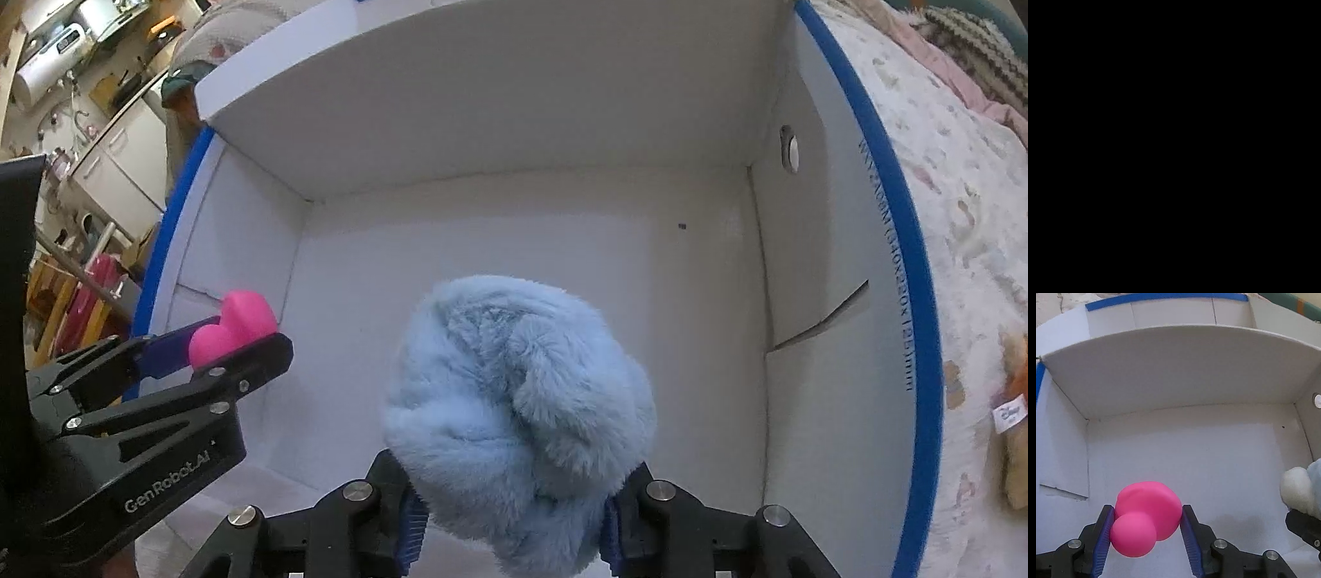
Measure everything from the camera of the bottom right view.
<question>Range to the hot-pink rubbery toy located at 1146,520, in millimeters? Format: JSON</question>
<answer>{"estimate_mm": 92}</answer>
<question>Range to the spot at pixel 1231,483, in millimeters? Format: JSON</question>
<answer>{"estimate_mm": 201}</answer>
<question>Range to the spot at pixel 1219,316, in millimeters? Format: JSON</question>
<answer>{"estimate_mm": 314}</answer>
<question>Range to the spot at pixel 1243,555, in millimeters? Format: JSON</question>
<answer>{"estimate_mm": 68}</answer>
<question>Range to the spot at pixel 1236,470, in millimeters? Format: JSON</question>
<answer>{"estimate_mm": 208}</answer>
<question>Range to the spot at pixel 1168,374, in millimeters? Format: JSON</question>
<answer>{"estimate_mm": 181}</answer>
